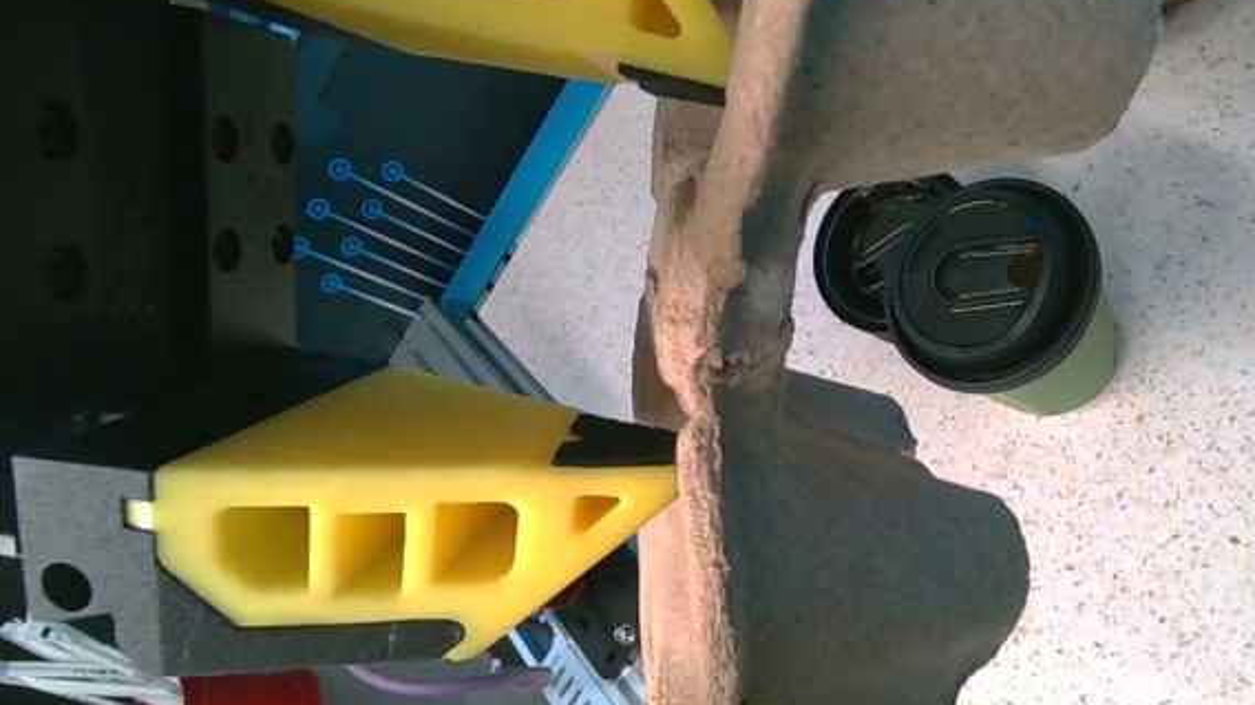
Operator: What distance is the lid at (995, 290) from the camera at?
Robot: 13.4 inches
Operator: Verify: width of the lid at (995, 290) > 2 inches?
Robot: Yes
